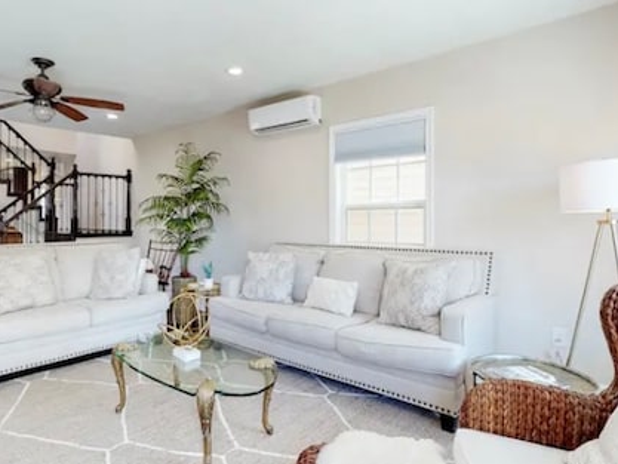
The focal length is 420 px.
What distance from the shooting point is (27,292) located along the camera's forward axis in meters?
3.30

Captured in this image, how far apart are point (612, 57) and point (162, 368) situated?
3.49 metres

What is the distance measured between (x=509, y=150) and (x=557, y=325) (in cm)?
129

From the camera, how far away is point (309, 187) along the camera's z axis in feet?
14.7

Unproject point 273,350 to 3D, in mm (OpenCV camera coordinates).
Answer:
(-315, 974, 3506)

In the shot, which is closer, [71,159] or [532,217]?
[532,217]

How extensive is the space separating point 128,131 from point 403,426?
5.45m

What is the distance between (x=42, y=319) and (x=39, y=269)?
1.89ft

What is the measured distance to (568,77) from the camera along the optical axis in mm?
3084

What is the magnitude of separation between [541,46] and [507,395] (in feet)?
8.48

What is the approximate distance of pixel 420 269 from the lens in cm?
312

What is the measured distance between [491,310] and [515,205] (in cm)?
82

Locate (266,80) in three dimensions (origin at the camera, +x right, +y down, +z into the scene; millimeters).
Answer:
(-441, -1502, 4039)

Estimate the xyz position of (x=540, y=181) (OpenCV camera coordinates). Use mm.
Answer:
(1635, -374, 3225)

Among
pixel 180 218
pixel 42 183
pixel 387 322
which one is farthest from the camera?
pixel 42 183

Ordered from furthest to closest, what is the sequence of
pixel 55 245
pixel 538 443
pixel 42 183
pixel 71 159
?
pixel 71 159, pixel 42 183, pixel 55 245, pixel 538 443

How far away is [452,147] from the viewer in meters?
3.55

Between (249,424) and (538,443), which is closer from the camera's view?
(538,443)

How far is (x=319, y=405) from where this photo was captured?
296cm

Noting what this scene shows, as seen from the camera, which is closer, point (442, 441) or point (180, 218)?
point (442, 441)

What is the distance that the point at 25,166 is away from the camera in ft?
21.7

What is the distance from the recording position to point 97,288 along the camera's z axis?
382 centimetres

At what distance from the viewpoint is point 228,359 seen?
2.68 meters
